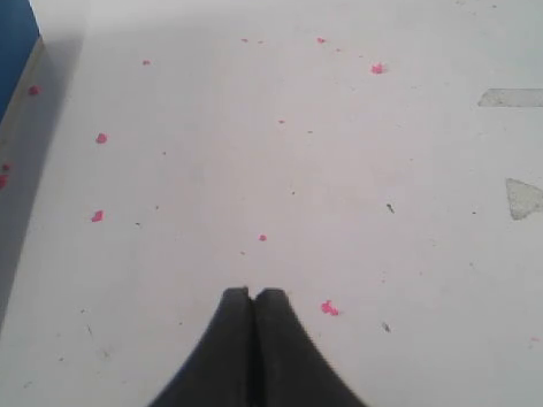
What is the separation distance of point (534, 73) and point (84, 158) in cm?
31.5

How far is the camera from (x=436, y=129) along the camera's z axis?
36.8 centimetres

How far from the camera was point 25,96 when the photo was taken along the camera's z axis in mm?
426

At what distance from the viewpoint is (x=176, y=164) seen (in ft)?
1.183

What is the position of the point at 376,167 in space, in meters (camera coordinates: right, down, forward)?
(0.064, -0.022, 0.347)

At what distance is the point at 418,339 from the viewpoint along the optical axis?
266 millimetres

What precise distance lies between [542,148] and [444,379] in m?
0.170

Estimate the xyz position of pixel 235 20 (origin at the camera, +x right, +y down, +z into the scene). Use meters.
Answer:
(-0.032, -0.160, 0.488)

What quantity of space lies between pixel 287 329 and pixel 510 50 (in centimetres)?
39.5

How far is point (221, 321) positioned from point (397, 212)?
0.773 ft

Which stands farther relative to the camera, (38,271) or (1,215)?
(1,215)

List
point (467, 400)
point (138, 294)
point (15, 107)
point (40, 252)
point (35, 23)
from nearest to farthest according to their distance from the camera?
point (467, 400)
point (138, 294)
point (40, 252)
point (15, 107)
point (35, 23)

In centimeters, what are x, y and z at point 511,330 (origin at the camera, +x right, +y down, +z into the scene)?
(10.8, 5.7, 26.7)

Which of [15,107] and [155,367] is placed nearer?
[155,367]

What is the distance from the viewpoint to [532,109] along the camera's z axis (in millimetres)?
376

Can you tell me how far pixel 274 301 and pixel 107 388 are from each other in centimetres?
18.1

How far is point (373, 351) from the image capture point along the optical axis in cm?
26.4

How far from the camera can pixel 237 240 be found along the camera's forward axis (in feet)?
1.029

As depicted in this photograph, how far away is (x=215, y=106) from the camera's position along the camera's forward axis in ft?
1.318

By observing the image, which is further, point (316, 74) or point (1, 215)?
point (316, 74)

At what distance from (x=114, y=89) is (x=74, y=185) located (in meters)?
0.105

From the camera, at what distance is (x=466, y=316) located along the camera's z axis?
0.897ft

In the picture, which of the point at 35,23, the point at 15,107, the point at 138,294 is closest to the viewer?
the point at 138,294
